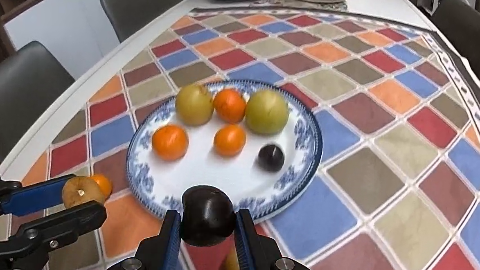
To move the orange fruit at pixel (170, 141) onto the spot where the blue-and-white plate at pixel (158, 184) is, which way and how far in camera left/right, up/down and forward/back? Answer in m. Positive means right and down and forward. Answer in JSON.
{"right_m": -0.011, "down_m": 0.044, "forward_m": -0.006}
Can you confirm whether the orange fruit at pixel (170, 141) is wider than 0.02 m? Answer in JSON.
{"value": true}
